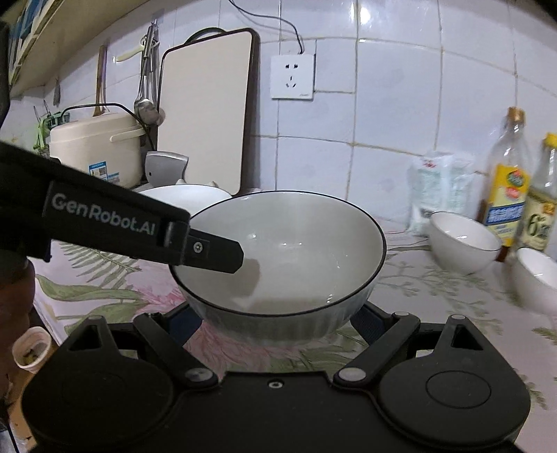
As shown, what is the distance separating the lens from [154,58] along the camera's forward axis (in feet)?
1.73

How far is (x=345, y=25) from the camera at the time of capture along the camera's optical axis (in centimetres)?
33.9

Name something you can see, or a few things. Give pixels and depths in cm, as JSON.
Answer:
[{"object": "wall tiles", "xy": [393, 112], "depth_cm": 38.3}]

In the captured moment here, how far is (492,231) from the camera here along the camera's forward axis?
323mm

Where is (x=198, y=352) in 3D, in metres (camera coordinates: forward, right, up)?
(0.202, -0.066, -0.095)

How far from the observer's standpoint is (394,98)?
37.1 cm

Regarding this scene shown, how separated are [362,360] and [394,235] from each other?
0.39 m

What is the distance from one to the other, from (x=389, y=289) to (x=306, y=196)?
0.589 ft

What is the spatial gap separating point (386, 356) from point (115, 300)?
0.29 meters

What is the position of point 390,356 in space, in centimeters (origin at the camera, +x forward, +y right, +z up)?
(6.3, 3.3, -3.2)

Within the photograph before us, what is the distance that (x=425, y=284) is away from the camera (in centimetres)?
29.0

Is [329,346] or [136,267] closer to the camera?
[329,346]

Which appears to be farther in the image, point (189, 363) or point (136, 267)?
point (136, 267)

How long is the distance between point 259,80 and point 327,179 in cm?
25.1

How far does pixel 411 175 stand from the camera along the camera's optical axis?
419 millimetres

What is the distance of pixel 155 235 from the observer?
0.247 ft

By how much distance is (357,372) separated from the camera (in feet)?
0.19
